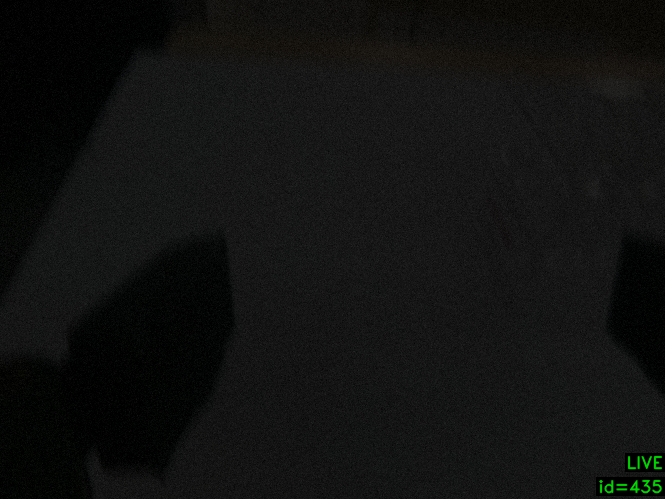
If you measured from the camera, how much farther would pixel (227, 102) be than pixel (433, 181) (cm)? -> 4.2
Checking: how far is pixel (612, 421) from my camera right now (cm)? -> 16.3
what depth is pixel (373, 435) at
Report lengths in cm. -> 15.7
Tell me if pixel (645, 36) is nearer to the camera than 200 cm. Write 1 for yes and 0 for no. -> 1
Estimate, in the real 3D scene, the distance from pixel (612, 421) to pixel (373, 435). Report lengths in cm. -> 9.3
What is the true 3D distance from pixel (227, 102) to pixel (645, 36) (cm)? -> 172.6
